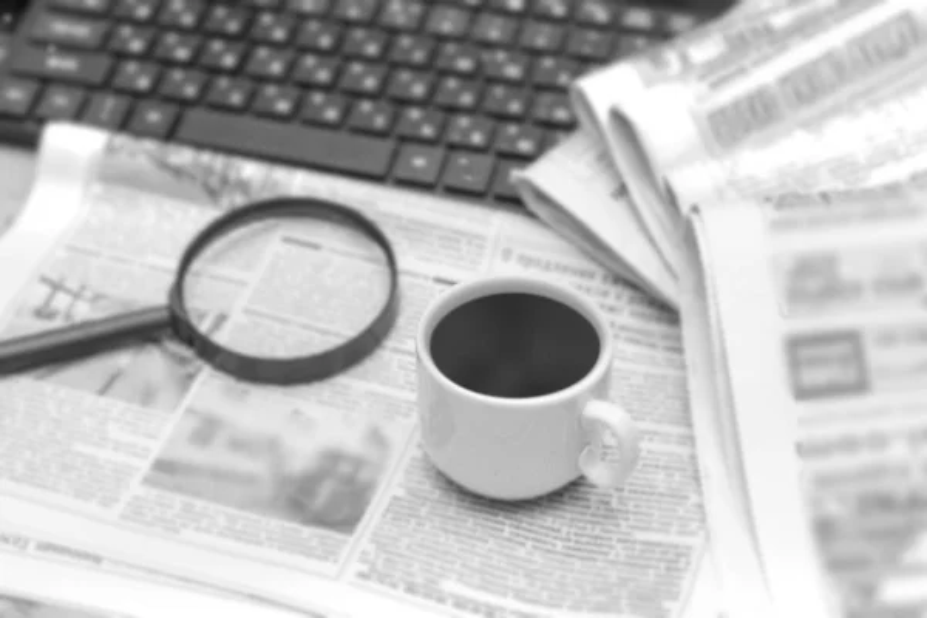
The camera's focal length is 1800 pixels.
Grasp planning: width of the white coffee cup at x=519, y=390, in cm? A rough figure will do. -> 8
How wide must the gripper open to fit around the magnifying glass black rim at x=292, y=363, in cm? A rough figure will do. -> 8
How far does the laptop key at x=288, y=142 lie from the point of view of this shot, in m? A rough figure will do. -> 0.73
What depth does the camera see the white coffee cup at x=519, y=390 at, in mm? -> 625
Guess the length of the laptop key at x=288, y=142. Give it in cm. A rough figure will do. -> 9
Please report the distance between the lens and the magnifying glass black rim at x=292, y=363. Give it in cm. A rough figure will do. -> 65
